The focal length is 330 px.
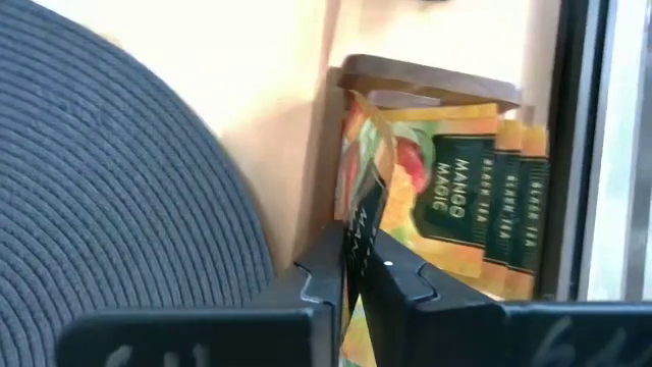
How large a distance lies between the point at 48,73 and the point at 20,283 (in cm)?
10.0

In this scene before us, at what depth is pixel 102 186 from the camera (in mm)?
160

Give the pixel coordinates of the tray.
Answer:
[428,75]

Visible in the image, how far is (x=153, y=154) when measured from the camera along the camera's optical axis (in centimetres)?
16.4

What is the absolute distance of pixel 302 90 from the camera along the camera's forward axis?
0.581ft

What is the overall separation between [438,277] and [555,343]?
3.3 cm

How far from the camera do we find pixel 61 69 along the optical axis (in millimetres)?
159

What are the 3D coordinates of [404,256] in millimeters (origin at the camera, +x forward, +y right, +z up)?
(78, 19, -17)

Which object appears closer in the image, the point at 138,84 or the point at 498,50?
the point at 138,84

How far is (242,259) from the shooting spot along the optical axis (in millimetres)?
169

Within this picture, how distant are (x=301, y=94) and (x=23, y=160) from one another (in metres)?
0.136

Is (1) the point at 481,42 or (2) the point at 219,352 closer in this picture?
(2) the point at 219,352

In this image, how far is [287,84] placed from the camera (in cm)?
17.6

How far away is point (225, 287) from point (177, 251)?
30 millimetres

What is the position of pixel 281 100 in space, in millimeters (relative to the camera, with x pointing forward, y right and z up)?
(175, -21, 44)

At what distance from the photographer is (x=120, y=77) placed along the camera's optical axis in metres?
0.163

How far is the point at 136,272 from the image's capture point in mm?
161
